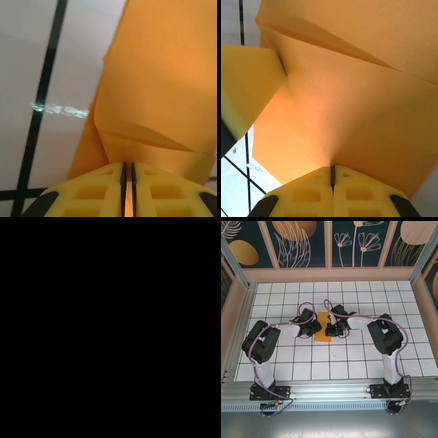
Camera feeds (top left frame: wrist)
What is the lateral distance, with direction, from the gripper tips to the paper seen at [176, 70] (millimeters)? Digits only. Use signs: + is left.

-28

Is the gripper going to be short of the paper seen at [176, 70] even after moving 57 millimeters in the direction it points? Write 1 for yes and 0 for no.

0

